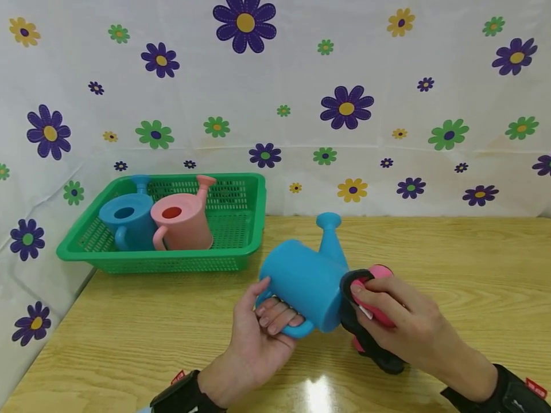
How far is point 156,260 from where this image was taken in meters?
0.518

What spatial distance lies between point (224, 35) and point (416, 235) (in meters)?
0.565

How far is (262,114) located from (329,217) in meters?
0.265

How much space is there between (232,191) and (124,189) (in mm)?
233

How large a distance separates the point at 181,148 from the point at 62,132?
0.673 ft

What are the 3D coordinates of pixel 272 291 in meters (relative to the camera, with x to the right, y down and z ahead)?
(-0.005, 0.136, 0.422)

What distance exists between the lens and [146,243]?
56.8cm

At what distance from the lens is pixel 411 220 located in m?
0.674

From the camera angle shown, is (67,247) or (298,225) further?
(298,225)

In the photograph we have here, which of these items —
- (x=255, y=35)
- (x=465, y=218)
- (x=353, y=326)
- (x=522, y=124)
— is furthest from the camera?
(x=465, y=218)

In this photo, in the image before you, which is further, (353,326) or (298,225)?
(298,225)

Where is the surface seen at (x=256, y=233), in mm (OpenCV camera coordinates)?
(-33, 53, 512)

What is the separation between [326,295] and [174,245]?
1.041ft

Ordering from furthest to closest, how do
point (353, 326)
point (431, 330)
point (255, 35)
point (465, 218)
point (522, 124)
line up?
point (465, 218) → point (522, 124) → point (255, 35) → point (353, 326) → point (431, 330)

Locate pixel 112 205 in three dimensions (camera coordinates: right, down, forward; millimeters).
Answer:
(-312, -2, 575)

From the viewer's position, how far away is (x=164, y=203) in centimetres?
57.0

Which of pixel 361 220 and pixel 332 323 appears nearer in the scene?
pixel 332 323

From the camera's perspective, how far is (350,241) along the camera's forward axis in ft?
2.116

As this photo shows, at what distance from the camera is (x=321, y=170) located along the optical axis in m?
0.670

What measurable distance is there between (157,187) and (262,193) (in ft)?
0.870

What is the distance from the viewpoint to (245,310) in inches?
14.59

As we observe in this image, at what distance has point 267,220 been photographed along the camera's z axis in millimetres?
707

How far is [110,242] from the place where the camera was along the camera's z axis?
2.006 ft
